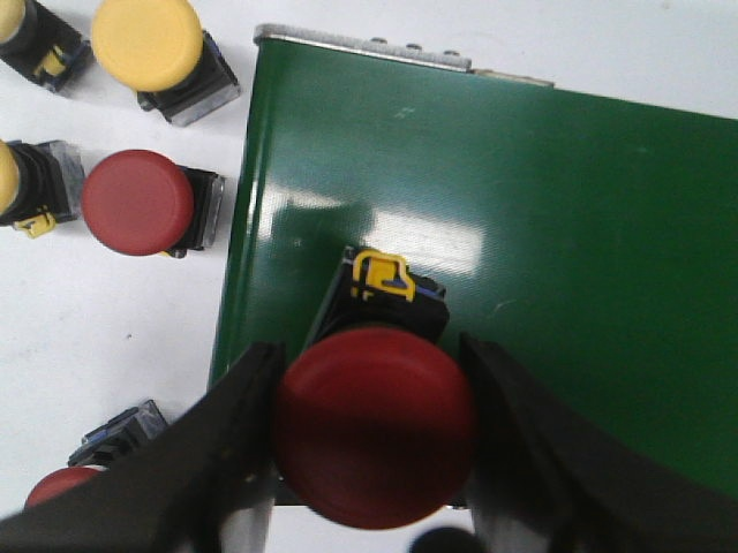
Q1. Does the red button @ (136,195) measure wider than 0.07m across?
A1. no

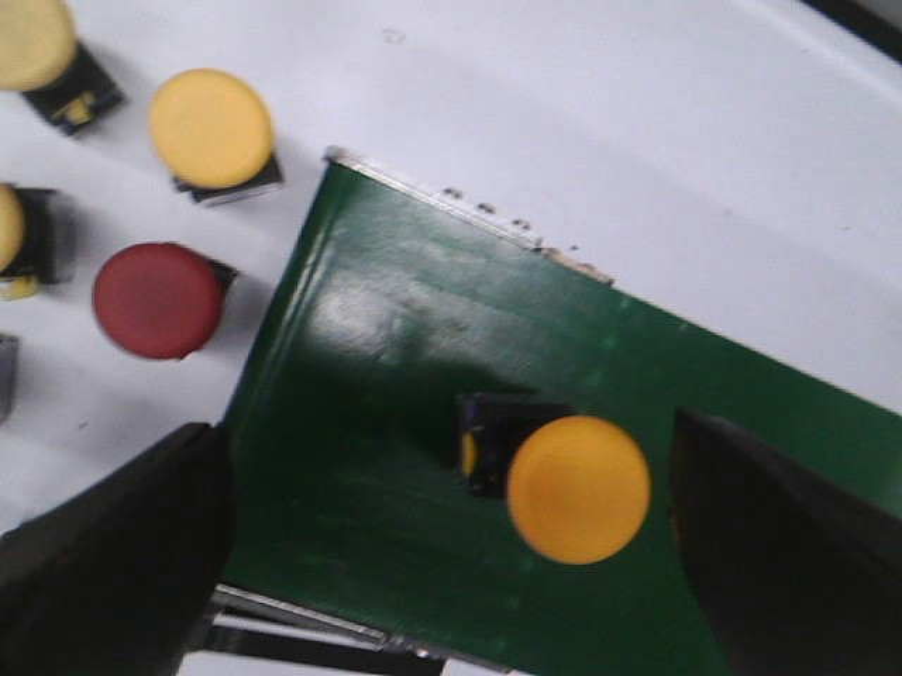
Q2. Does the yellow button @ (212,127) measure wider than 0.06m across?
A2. no

